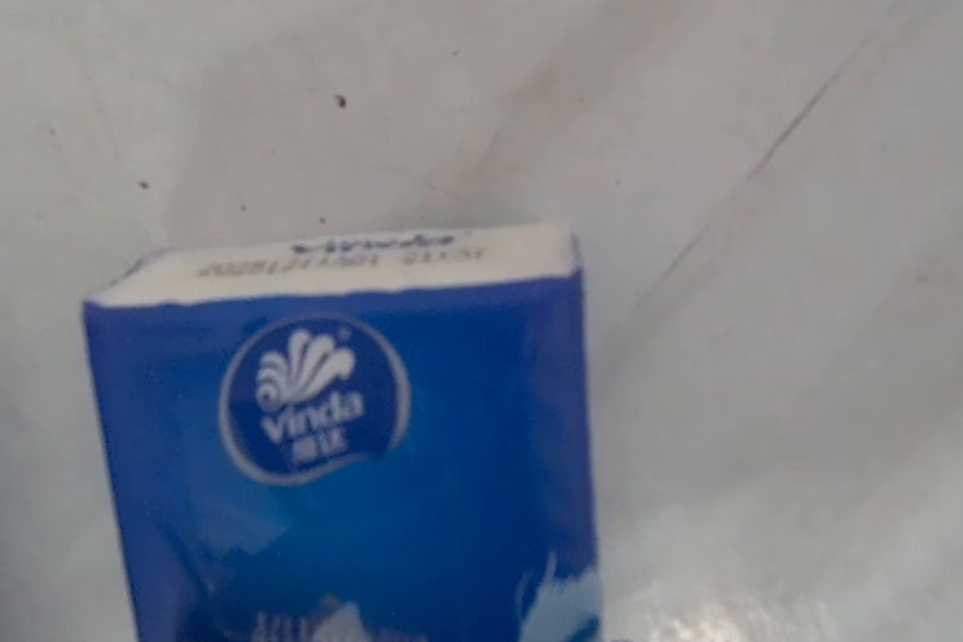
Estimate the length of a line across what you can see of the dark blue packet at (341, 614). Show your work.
Real span ≈ 4.5 cm
Opposite edges: (137, 626), (600, 599)
Apparent span = sqrt((600 - 137)^2 + (626 - 599)^2) = 464 px
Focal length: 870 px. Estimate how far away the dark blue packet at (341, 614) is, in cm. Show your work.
Depth = focal length * real span / apparent span = 870 * 4.5 / 464 = 8.4 cm
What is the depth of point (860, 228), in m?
0.11
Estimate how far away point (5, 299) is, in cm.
11.1
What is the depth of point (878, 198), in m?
0.11
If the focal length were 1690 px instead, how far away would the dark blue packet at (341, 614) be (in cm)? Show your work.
Depth = focal length * real span / apparent span = 1690 * 4.5 / 464 = 16.4 cm
